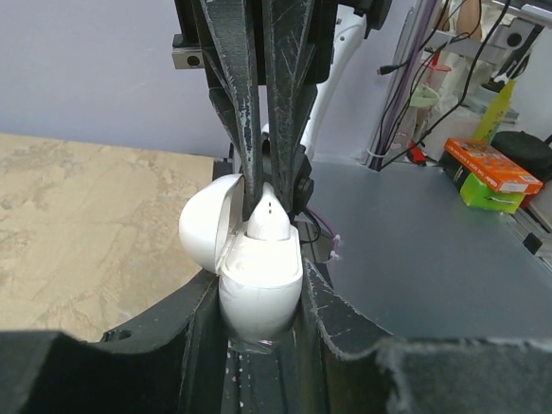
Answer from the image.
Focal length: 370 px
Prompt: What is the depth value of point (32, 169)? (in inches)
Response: Around 22.9 in.

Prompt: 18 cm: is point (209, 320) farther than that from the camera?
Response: No

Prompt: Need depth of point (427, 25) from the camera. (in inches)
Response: It's roughly 24.9 in from the lens.

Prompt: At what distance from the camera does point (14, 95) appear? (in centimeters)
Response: The depth is 65.8 cm.

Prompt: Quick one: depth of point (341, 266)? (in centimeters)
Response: Looks like 51.2 cm.

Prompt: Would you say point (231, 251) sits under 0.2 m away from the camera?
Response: Yes

